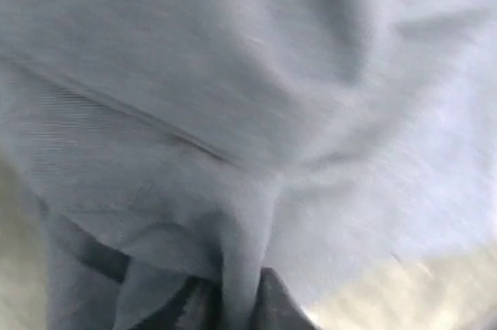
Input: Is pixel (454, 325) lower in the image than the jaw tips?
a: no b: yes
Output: b
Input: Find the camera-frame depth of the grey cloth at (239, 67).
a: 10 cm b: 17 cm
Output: b
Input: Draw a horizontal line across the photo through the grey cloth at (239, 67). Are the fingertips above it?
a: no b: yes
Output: a
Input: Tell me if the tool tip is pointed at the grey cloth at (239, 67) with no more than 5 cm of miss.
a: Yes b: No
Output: a
